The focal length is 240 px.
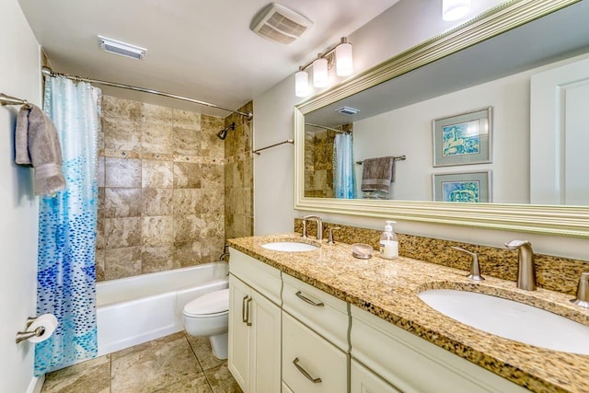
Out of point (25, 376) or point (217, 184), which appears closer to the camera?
point (25, 376)

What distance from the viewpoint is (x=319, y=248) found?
1.40 m

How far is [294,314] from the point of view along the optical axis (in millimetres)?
1008

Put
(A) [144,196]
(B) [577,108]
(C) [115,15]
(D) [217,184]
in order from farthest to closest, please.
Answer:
1. (D) [217,184]
2. (A) [144,196]
3. (C) [115,15]
4. (B) [577,108]

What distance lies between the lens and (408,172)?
3.95 ft

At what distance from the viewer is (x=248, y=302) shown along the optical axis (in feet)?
4.33

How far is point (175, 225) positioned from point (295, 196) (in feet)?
5.55

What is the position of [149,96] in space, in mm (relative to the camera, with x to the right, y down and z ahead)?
(-1451, -1004, 2391)

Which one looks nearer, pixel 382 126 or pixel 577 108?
pixel 577 108

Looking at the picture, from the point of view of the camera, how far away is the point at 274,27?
1372 mm

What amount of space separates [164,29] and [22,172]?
1132mm

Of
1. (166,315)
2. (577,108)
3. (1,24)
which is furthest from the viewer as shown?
(166,315)

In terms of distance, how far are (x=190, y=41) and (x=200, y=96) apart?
93 cm

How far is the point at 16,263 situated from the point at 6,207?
0.32m

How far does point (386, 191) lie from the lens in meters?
1.30

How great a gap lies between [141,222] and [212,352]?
1548mm

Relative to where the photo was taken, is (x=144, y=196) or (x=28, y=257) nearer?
(x=28, y=257)

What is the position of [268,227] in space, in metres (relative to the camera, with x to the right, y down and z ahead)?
(-0.25, 0.30, 2.25)

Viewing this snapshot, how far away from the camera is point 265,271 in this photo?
3.99 feet

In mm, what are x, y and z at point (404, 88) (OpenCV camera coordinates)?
(557, -546, 1211)

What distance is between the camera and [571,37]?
0.76m

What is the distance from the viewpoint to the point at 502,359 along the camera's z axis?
443mm

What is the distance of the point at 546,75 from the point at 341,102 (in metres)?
0.92
